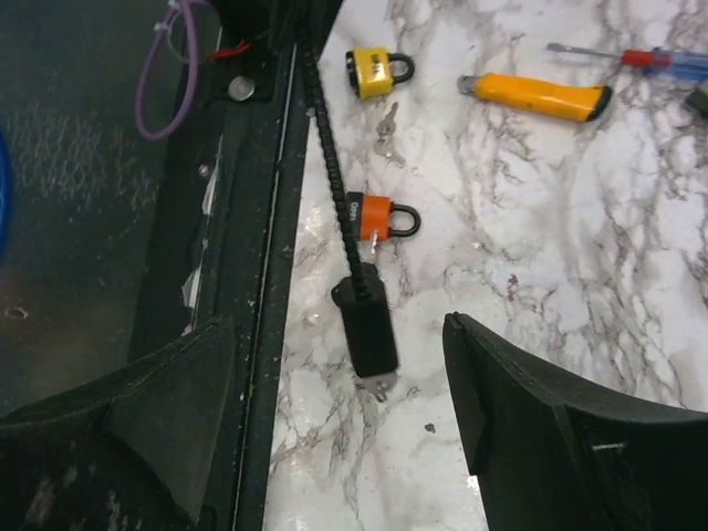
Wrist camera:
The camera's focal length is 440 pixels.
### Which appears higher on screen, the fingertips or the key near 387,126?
The key near 387,126.

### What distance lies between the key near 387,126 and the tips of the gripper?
~344 mm.

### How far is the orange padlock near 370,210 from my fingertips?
~268 mm.

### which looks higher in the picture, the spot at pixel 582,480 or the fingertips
The fingertips.

